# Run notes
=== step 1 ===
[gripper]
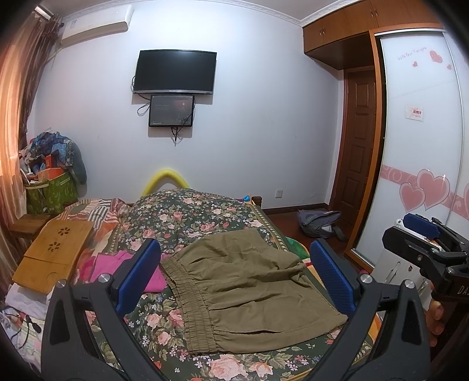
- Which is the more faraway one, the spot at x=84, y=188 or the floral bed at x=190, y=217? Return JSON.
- {"answer": "spot at x=84, y=188"}
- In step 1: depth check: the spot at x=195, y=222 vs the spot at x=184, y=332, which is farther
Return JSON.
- {"answer": "spot at x=195, y=222"}
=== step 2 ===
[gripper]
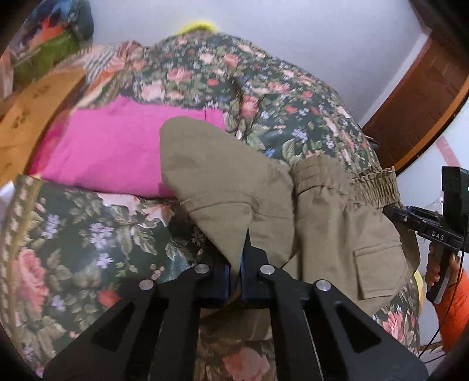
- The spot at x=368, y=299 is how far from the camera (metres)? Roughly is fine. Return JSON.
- {"answer_m": 0.1}
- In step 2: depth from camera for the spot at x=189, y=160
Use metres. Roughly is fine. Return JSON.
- {"answer_m": 0.1}
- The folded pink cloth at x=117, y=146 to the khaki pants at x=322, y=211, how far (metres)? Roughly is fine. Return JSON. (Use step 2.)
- {"answer_m": 0.2}
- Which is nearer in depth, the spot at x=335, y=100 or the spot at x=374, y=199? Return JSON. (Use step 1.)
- {"answer": "spot at x=374, y=199"}
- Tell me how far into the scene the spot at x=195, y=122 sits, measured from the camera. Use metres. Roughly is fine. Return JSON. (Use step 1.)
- {"answer_m": 1.6}
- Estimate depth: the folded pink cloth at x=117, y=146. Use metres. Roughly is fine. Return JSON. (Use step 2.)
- {"answer_m": 0.2}
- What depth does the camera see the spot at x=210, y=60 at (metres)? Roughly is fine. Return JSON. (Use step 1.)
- {"answer_m": 1.3}
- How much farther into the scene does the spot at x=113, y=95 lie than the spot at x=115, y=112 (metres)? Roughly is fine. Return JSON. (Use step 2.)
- {"answer_m": 0.1}
